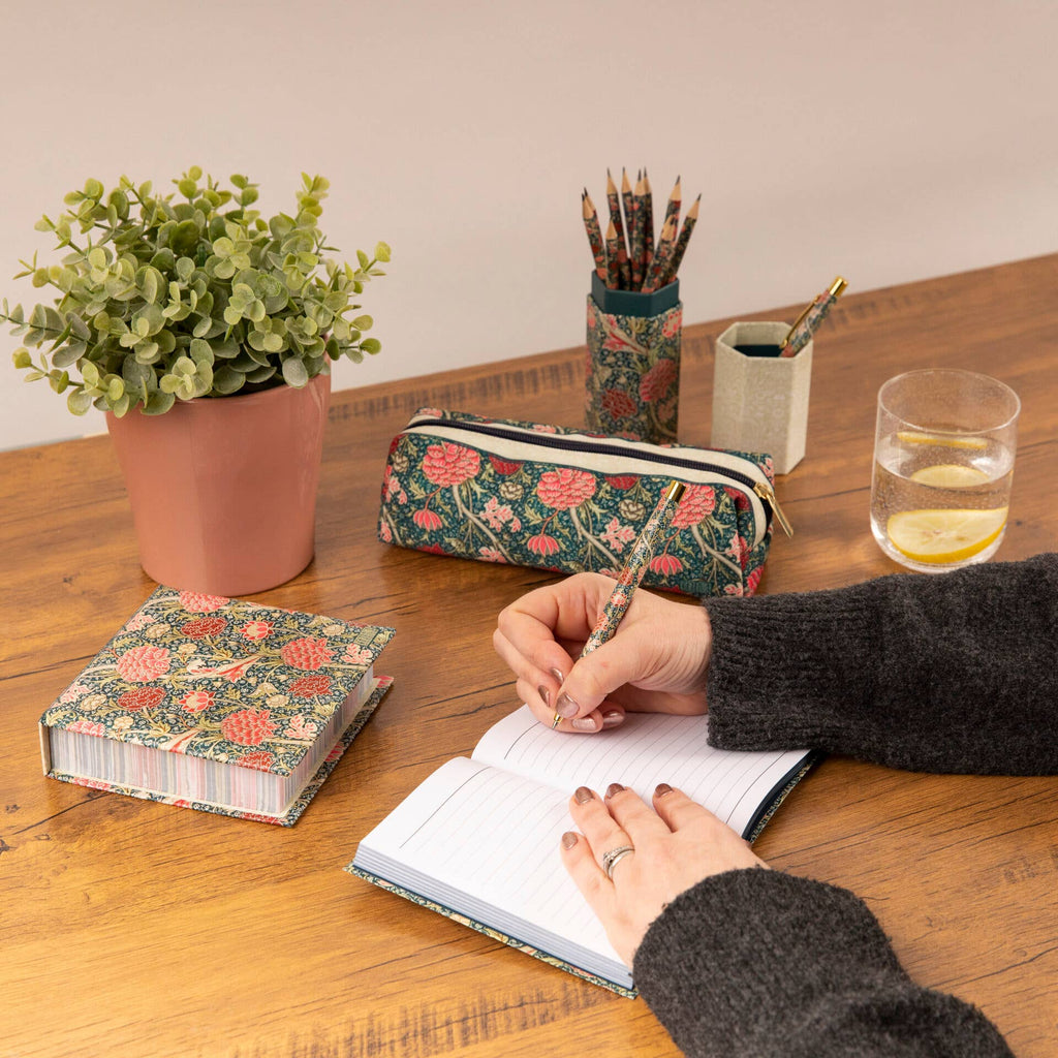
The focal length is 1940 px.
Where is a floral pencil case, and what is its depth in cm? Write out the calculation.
Pixel: (576, 500)
Edge pixels: (385, 475), (782, 520)
Size in the image = √((782 - 385)² + (520 - 475)²) = 400 px
Physical size ≈ 20.5 cm
Depth = focal length · physical size / size in the image = 1940 · 20.5 / 400 = 99.4 cm
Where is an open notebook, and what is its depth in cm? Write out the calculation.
Pixel: (527, 817)
Edge pixels: (349, 871), (806, 750)
Size in the image = √((806 - 349)² + (871 - 750)²) = 473 px
Physical size ≈ 20.3 cm
Depth = focal length · physical size / size in the image = 1940 · 20.3 / 473 = 83.3 cm
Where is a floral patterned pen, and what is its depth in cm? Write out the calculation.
Pixel: (631, 572)
Edge pixels: (554, 727), (678, 481)
Size in the image = √((678 - 554)² + (727 - 481)²) = 275 px
Physical size ≈ 12.6 cm
Depth = focal length · physical size / size in the image = 1940 · 12.6 / 275 = 88.9 cm
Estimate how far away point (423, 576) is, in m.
1.020
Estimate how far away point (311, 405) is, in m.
0.958
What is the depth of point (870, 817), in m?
0.854
